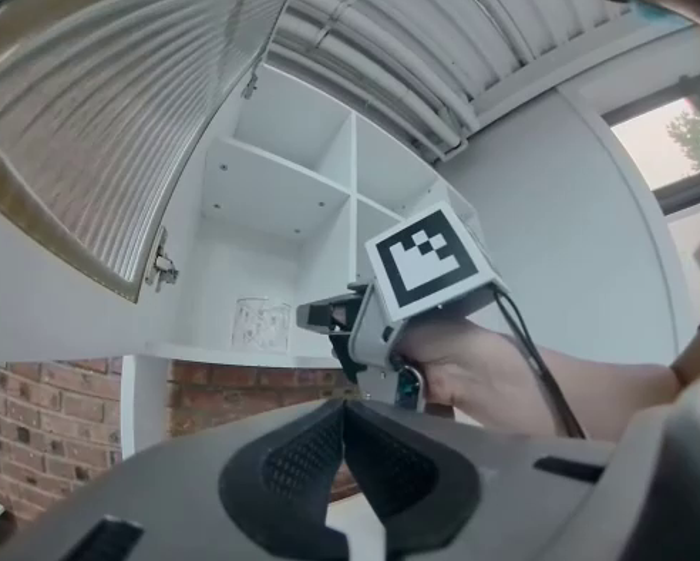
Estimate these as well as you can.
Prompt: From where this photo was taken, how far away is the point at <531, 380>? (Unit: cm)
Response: Roughly 10.5 centimetres.

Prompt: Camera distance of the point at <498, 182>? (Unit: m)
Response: Roughly 1.135 metres.

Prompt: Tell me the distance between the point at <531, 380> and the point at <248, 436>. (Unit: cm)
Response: Roughly 15.9 centimetres.

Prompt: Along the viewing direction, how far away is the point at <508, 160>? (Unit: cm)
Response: Roughly 108.8 centimetres.

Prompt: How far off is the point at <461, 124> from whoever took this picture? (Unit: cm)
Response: Roughly 112.2 centimetres.

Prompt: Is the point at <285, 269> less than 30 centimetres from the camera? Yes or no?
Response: No.

